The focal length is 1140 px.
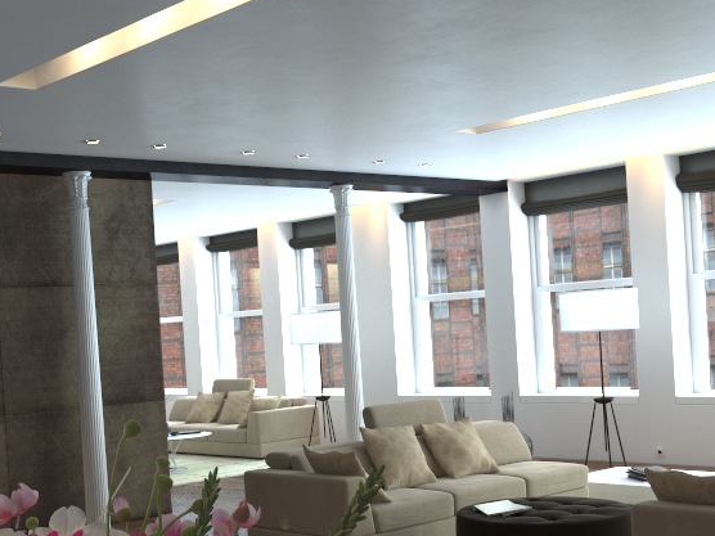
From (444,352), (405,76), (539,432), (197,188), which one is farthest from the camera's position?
(444,352)

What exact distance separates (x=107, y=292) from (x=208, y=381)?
7350 millimetres

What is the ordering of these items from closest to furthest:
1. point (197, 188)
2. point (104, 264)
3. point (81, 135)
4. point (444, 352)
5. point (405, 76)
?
point (405, 76) < point (81, 135) < point (104, 264) < point (197, 188) < point (444, 352)

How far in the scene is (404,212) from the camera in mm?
14067

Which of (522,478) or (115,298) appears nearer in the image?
(522,478)

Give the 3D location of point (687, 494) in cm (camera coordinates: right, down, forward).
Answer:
(155, 107, 548)

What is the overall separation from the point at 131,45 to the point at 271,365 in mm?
9920

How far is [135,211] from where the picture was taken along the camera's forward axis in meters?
9.69

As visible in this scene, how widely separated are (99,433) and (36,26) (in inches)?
174

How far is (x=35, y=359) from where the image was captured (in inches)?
350

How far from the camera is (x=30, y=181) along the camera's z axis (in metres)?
9.00

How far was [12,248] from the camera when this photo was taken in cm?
883

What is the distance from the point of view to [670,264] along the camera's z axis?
37.2 feet

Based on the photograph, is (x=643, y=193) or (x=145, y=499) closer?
(x=145, y=499)

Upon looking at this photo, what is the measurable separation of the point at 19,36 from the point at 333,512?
3.42 meters

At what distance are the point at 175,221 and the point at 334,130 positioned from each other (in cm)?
612

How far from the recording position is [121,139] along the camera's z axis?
829cm

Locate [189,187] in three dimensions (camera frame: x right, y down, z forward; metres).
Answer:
(-1.65, -0.79, 11.16)

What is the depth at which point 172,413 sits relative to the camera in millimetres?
15494

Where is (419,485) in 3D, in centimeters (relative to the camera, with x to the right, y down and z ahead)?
(44, 152, 799)

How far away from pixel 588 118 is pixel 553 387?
173 inches

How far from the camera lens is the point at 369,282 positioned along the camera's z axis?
556 inches

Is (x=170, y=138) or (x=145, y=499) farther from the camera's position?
(x=145, y=499)
